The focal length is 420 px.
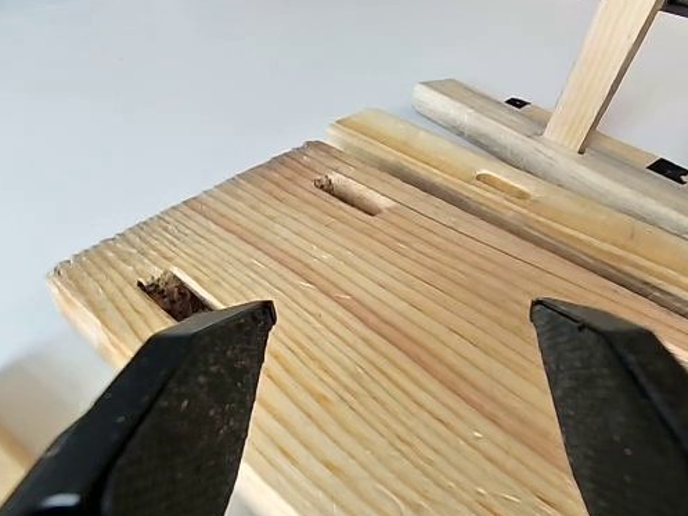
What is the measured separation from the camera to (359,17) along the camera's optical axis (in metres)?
0.473

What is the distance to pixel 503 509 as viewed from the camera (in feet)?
0.328

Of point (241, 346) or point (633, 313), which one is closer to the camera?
point (241, 346)

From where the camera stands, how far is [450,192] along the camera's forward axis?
0.696ft

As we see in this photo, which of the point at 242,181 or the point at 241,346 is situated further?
the point at 242,181

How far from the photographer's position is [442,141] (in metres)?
0.240

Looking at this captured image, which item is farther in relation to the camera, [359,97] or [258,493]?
[359,97]

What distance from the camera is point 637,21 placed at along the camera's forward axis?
18.7cm

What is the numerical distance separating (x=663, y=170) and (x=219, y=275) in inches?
9.77

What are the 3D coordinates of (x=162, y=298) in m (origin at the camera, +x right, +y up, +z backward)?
(-0.067, -0.015, -0.166)

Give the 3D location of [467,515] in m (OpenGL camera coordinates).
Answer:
(0.031, -0.065, -0.100)

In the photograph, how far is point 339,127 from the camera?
0.254m

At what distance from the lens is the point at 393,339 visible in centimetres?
13.9

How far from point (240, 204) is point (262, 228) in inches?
0.85

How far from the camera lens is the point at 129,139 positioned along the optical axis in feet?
0.928

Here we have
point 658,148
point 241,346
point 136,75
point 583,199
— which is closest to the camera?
point 241,346

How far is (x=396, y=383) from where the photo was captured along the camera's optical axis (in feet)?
0.417

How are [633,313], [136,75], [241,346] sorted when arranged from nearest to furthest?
[241,346] < [633,313] < [136,75]

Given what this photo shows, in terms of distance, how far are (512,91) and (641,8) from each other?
15.3 cm

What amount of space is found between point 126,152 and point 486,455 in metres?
0.260

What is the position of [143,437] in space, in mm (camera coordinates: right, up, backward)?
(-25, -23, -55)

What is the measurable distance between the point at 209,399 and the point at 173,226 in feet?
0.430

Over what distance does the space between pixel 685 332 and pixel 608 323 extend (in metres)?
0.104
